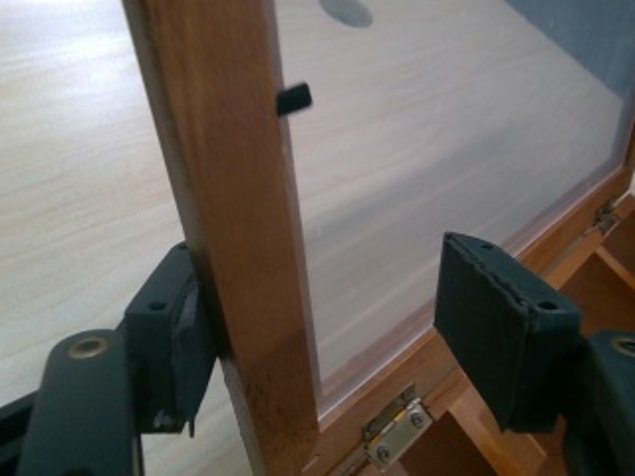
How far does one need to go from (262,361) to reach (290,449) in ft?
0.086

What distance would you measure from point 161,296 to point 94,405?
0.023 meters

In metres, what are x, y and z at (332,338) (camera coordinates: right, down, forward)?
(0.003, 0.023, 0.100)

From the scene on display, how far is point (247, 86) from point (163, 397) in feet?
0.165

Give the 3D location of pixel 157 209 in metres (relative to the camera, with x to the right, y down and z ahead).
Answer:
(-0.076, -0.014, 0.199)

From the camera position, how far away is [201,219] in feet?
0.211

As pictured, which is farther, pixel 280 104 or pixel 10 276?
pixel 10 276

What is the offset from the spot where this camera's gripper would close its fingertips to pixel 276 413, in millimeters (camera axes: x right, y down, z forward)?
(-10, 28, -27)

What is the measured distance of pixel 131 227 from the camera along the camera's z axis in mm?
189

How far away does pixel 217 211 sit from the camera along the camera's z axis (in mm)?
65

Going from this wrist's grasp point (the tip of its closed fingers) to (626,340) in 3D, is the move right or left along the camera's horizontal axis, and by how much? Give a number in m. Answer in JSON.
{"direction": "right", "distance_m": 0.044}

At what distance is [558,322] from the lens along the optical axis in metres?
0.067

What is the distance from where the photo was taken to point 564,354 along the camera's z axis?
69 millimetres

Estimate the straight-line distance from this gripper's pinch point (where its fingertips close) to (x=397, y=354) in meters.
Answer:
0.033

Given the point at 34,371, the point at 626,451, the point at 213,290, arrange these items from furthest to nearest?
the point at 34,371, the point at 213,290, the point at 626,451

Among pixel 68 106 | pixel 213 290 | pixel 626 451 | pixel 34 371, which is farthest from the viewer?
pixel 68 106

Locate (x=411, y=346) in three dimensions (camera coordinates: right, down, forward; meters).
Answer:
(0.026, 0.030, 0.123)

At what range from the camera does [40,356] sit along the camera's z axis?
14.9cm

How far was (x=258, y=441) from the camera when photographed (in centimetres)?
8.6

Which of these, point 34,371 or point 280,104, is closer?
point 280,104

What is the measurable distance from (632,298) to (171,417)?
224 millimetres

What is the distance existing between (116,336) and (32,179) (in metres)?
0.158

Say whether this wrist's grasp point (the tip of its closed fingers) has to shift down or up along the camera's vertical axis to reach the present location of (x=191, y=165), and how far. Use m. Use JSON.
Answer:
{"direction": "up", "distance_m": 0.018}

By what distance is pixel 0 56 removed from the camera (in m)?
0.213

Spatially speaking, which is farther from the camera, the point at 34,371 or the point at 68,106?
the point at 68,106

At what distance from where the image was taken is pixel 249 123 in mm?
64

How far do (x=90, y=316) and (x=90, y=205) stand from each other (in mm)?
54
